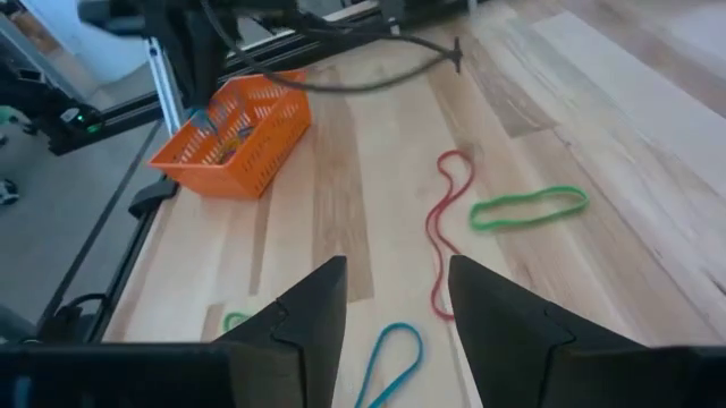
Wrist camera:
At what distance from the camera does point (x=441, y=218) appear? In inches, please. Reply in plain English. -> Point (x=441, y=218) lies at roughly 10.7 inches from the camera.
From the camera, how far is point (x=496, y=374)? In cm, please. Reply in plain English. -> The estimated depth of point (x=496, y=374) from the camera is 7.8 centimeters.
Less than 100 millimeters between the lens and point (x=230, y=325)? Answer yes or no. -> no
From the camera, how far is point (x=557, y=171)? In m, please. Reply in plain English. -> The camera is separated from point (x=557, y=171) by 0.268 meters.
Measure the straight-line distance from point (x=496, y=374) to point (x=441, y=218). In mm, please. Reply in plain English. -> Point (x=496, y=374) and point (x=441, y=218) sit about 199 millimeters from each other.
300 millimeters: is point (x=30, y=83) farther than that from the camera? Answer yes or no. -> yes
